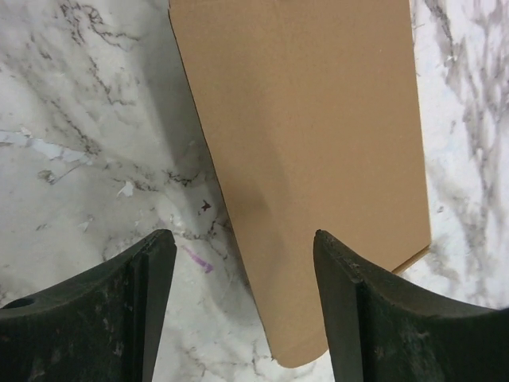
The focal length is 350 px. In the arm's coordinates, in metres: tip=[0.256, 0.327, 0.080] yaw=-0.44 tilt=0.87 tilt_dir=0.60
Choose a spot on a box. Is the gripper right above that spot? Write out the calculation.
Box: pixel (298, 64)
Going straight down, the gripper lands at: (191, 211)
Error right in the image ~ 0.037 m
Error up in the image ~ 0.077 m
Image right, in the arm's axes = (cos(yaw), sin(yaw)) = (cos(-0.44), sin(-0.44)) = (0.905, -0.426)
Image up, in the arm's axes = (-sin(yaw), cos(yaw)) = (0.426, 0.905)
Move = error right * image right + error up * image up = 0.037 * (0.905, -0.426) + 0.077 * (0.426, 0.905) = (0.066, 0.054) m
Target = tip + move = (0.256, 0.327) + (0.066, 0.054) = (0.322, 0.381) m
Distance to move = sqrt(0.066**2 + 0.054**2) = 0.085 m
Lined up (within 0.02 m)? 0.085 >= 0.02, so no
